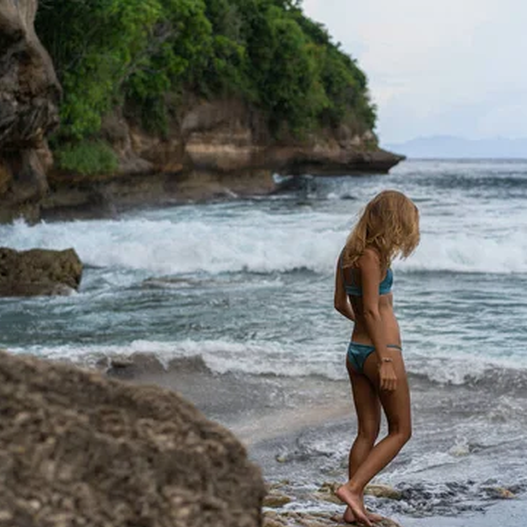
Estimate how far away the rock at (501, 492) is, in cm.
554.1
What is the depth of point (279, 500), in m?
5.150
